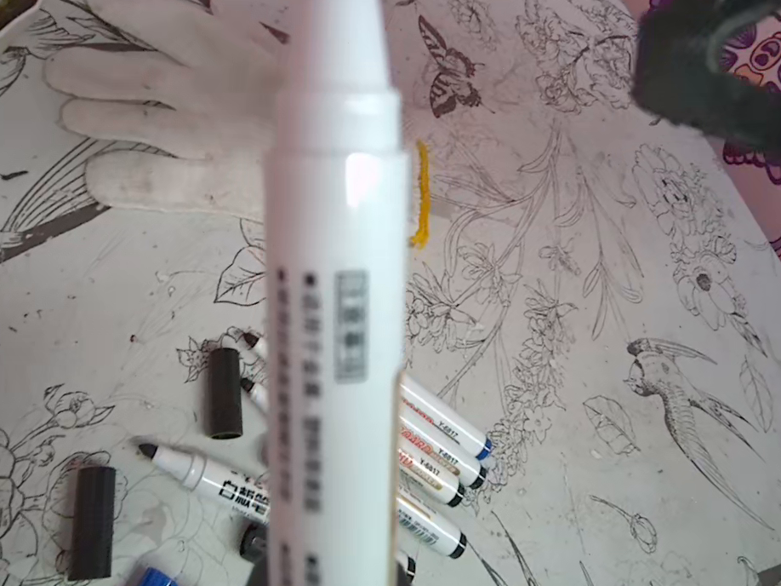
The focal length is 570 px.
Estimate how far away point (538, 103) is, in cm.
47.5
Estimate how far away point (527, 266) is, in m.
0.39
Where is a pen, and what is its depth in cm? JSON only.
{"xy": [338, 164], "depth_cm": 4.9}
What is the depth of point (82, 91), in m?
0.27
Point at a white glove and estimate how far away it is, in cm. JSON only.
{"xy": [208, 72], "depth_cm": 30.7}
